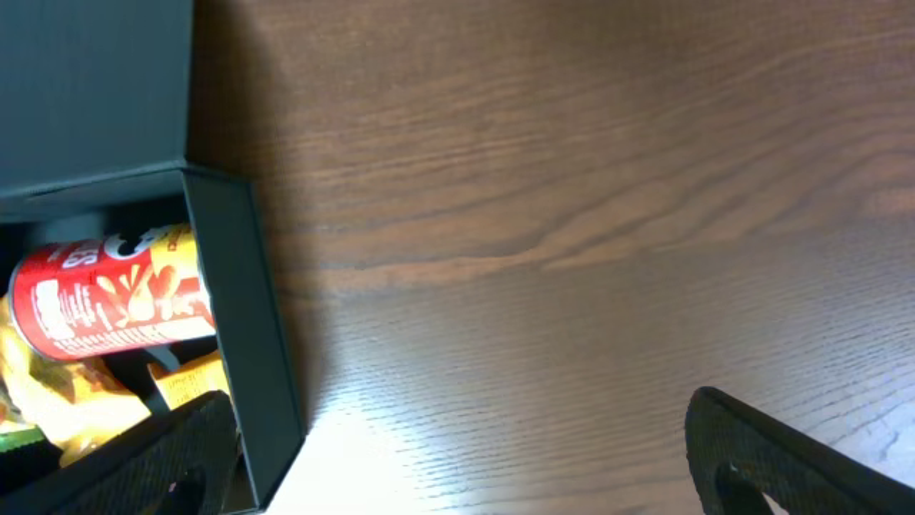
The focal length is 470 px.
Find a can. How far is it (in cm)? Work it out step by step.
Pixel: (109, 295)
Opposite edges: (98, 240), (117, 350)
Size in the image = sqrt((117 - 98)^2 + (350 - 240)^2) = 112 px
True size: about 5.5 cm
Distance = focal length * true size / size in the image = 470 * 5.5 / 112 = 23.1 cm
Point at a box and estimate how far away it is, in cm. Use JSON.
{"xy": [100, 178], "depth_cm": 20.9}
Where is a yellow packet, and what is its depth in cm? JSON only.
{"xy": [198, 378], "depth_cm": 25.2}
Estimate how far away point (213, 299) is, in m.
0.21
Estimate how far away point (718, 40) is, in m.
0.31
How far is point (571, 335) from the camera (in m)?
0.32
